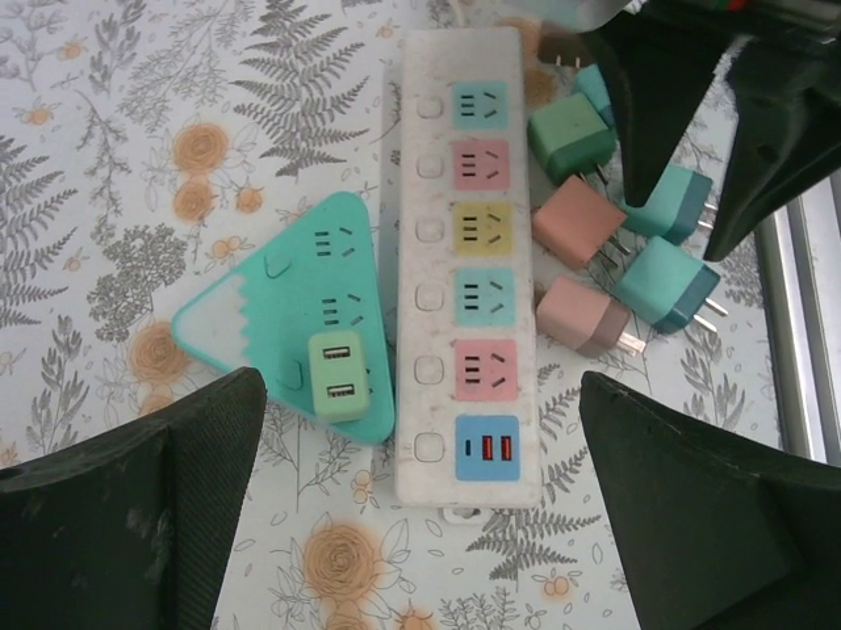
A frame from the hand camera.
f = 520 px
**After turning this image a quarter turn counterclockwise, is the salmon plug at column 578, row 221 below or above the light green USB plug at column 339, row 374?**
above

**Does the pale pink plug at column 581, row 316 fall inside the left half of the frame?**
no

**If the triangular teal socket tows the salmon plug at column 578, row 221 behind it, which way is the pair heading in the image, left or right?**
left

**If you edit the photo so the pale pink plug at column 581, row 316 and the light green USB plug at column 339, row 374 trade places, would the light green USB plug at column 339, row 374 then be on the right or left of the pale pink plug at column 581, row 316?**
right

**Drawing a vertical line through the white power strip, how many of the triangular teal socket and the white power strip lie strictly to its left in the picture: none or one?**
one

